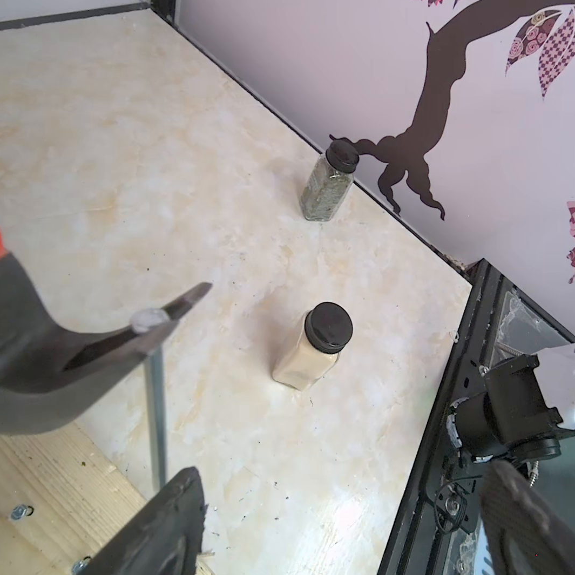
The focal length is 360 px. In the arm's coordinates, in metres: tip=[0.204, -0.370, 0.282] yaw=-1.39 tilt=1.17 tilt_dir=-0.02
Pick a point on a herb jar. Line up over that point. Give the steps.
Herb jar: at (329, 184)
Where the gripper would land: (199, 552)
Gap right in the picture ≈ 0.070 m
Gap up in the picture ≈ 0.370 m
Picture right, in the arm's axes = (cos(yaw), sin(yaw)) = (cos(-1.39), sin(-1.39)) = (0.180, -0.984)
Picture up, in the arm's axes = (-sin(yaw), cos(yaw)) = (0.984, 0.180)
Move = gap right × picture right + gap up × picture up = 0.070 × (0.180, -0.984) + 0.370 × (0.984, 0.180) = (0.377, -0.002) m
New position = tip + move = (0.204, -0.370) + (0.377, -0.002) = (0.581, -0.372) m
Distance to move = √(0.377² + (-0.002)²) = 0.377 m
Lined up before the move (within 0.02 m)? 0.377 ≥ 0.02, so no
